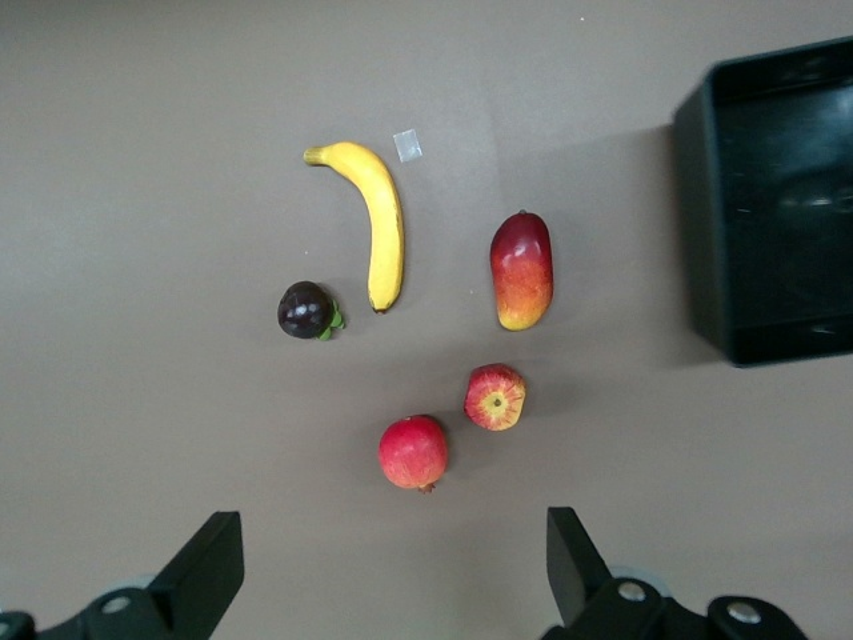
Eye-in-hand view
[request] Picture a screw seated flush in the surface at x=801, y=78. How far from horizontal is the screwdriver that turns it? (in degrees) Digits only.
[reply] 9
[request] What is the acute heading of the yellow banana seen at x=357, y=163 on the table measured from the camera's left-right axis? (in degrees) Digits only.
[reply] 64
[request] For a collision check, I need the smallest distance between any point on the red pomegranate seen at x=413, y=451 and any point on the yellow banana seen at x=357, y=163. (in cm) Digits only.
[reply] 11.8
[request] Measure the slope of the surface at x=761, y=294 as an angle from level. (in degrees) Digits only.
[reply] 1
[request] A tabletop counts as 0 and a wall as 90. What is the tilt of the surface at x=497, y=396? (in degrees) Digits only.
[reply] 15
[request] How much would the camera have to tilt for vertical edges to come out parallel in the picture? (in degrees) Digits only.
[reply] 79
